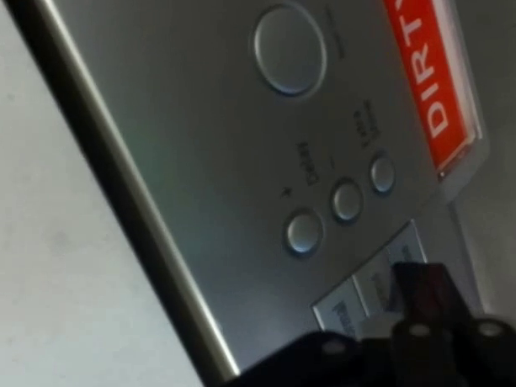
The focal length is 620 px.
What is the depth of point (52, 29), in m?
0.115
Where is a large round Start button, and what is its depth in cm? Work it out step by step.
Position in the image: (287, 40)
Endpoints: (276, 6), (301, 93)
Size in pixels = √((301 − 276)² + (93 − 6)²) = 91 px
True size ≈ 2.1 cm
Distance = focal length × true size / size in pixels = 620 × 2.1 / 91 = 14.3 cm
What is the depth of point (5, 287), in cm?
10.6
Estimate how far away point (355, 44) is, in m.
0.164
